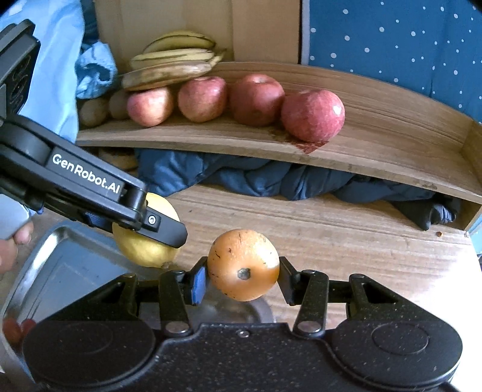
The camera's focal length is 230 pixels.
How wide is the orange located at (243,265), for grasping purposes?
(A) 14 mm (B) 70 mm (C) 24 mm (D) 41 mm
D
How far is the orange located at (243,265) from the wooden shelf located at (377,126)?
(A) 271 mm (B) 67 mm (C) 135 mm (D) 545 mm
A
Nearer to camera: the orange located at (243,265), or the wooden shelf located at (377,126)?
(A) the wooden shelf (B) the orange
B
